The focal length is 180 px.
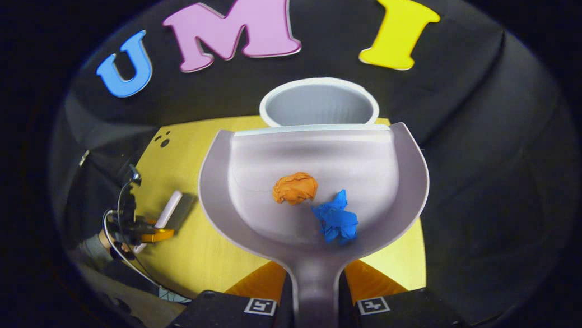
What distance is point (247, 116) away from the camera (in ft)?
2.344

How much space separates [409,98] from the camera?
1.484 ft

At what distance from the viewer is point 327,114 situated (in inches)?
18.29

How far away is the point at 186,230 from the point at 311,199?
464mm

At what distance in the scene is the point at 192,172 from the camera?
567 mm

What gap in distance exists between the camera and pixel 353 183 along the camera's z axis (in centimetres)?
17.1

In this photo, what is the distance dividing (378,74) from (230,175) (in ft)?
1.558

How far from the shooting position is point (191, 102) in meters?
0.609

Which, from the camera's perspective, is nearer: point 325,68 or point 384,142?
point 384,142

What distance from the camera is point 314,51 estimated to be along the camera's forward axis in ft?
1.231

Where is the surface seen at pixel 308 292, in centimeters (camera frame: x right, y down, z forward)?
(0.8, 8.9, 8.3)

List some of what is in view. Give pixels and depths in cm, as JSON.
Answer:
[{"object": "dustpan", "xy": [317, 155], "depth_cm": 18.9}, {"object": "bin", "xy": [319, 102], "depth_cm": 43.5}]

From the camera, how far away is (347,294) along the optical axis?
7.0 centimetres

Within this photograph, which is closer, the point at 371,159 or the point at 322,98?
the point at 371,159

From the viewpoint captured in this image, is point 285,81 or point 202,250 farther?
point 285,81

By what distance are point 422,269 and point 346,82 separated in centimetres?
57.8

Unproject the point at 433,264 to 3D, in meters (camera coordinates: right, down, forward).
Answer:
(0.526, 0.427, 0.410)

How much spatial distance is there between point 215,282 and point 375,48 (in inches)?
30.72
